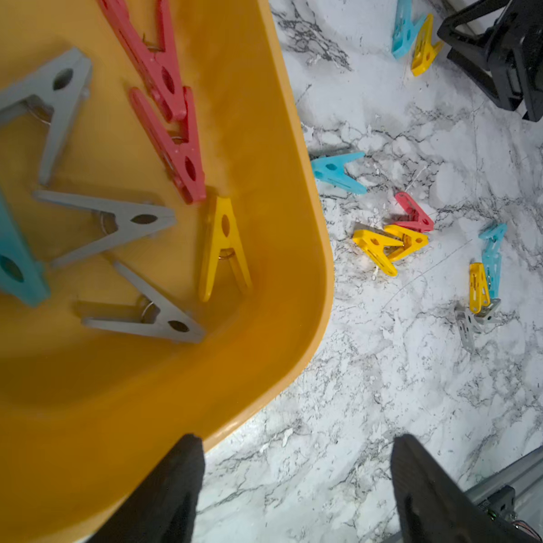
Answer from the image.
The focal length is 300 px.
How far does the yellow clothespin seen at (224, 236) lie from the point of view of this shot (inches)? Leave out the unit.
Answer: 6.6
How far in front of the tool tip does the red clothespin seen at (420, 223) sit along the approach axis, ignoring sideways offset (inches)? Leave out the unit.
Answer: 8.1
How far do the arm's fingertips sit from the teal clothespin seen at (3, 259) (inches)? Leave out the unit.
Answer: 5.0
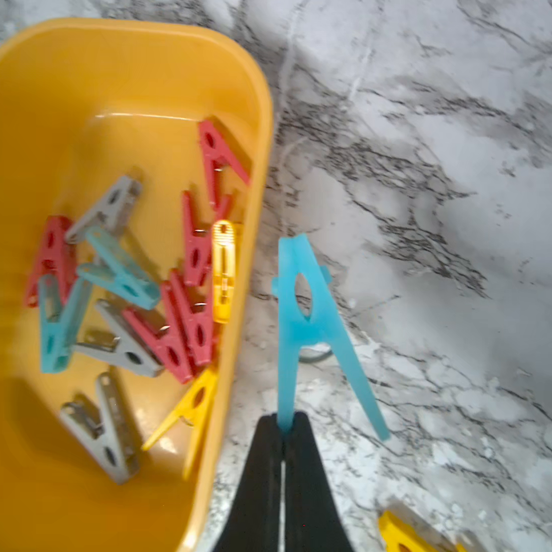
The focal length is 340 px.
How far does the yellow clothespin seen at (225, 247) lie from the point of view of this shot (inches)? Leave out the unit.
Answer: 7.6
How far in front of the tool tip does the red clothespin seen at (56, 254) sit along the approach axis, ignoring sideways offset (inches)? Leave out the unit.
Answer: 4.9
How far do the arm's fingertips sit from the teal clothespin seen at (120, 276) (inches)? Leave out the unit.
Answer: 5.7
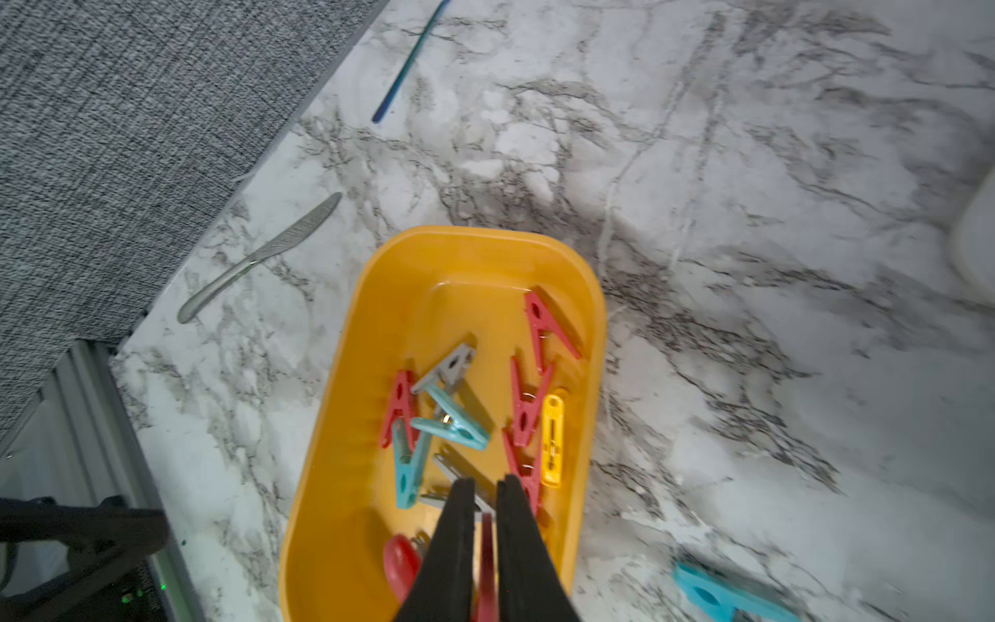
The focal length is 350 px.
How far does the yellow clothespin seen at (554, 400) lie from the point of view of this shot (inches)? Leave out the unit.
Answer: 8.6
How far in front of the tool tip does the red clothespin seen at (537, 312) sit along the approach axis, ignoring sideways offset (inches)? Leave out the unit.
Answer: 6.3
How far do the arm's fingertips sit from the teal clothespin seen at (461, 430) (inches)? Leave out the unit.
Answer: 6.0
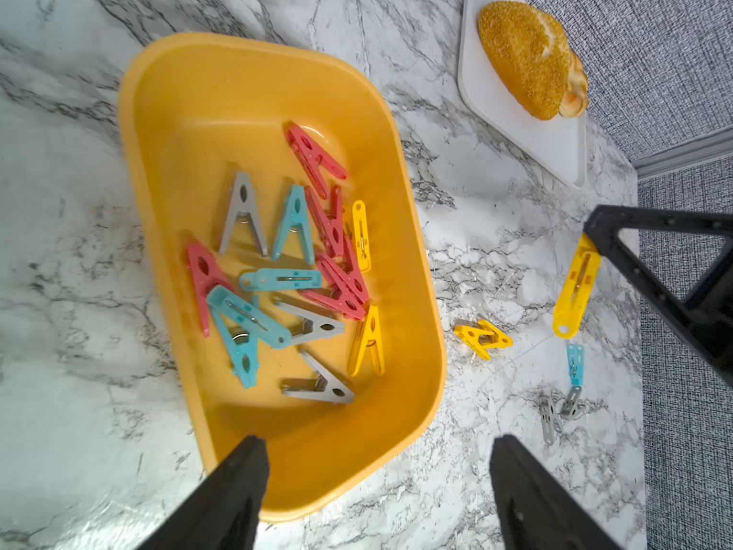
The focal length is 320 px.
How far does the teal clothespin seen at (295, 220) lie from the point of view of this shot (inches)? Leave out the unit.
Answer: 9.2
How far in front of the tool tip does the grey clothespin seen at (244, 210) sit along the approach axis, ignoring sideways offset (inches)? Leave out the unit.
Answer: 5.7
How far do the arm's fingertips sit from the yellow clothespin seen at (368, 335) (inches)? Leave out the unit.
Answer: 6.5
